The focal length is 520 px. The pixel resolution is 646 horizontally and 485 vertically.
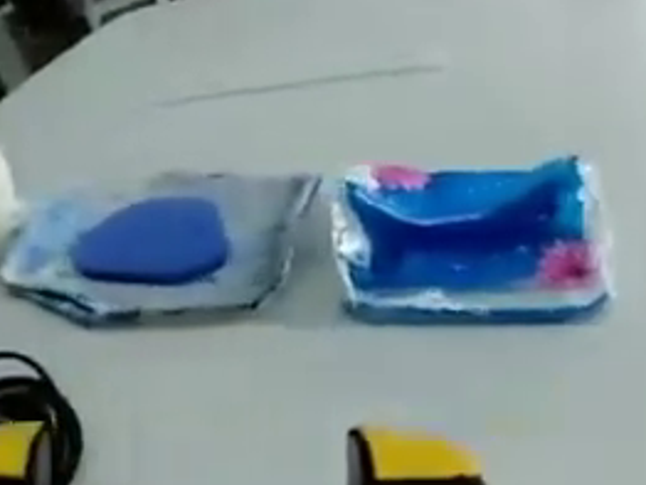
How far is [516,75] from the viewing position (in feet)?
1.306

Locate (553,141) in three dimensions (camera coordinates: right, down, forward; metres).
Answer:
(0.157, -0.062, 0.317)

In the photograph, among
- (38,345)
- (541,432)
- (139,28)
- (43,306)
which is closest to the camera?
(541,432)

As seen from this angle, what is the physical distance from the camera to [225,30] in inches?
27.44

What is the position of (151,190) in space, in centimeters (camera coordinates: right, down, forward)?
(-12.0, -3.6, 34.9)

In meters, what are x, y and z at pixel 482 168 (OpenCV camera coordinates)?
(0.101, -0.044, 0.311)

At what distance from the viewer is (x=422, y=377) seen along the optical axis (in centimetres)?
21.0

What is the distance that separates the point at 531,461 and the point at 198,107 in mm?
436

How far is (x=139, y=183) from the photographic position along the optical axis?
39.4 centimetres

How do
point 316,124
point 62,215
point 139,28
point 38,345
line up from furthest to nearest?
point 139,28, point 316,124, point 62,215, point 38,345

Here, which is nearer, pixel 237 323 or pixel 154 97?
pixel 237 323

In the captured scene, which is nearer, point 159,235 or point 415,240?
point 415,240

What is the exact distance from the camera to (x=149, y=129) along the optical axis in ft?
1.567

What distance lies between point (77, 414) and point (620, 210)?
303 mm

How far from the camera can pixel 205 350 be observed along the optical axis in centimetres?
24.5

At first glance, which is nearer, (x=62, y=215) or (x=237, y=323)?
(x=237, y=323)

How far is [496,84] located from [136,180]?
30.5cm

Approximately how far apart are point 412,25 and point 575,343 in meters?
0.434

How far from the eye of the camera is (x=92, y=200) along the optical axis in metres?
0.356

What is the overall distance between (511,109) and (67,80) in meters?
0.685

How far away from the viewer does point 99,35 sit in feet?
3.175

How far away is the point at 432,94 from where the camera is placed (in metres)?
0.400
